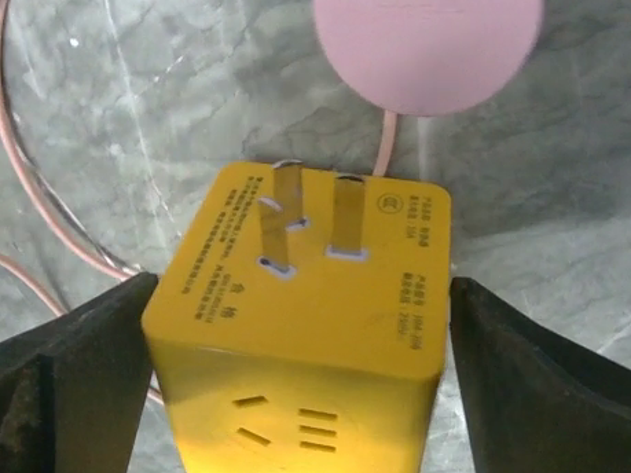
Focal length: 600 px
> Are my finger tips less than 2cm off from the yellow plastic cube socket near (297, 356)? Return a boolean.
false
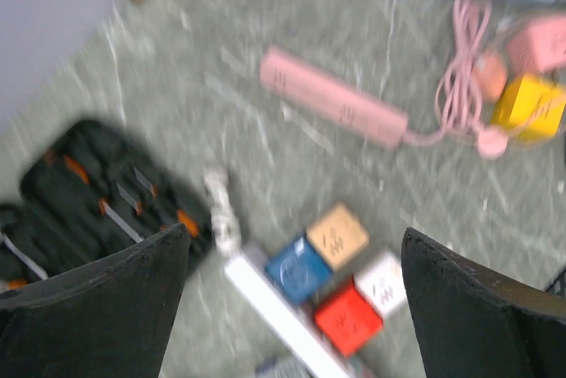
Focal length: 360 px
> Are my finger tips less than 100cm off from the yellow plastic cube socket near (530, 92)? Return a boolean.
true
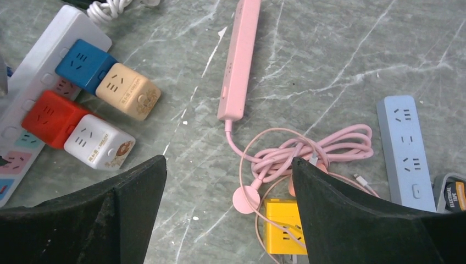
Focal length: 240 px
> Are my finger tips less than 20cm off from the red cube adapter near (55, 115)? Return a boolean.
false
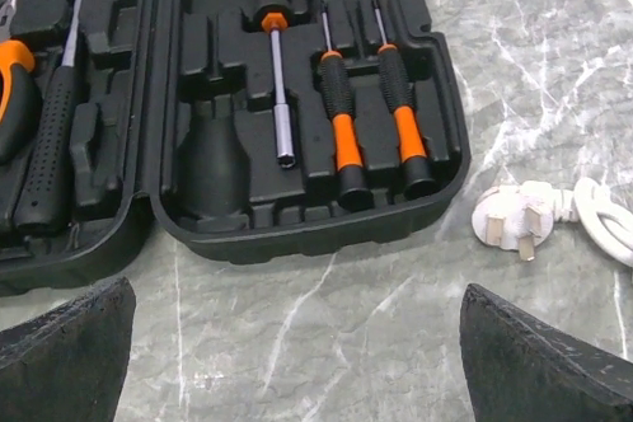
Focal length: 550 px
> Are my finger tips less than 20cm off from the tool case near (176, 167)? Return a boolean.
true
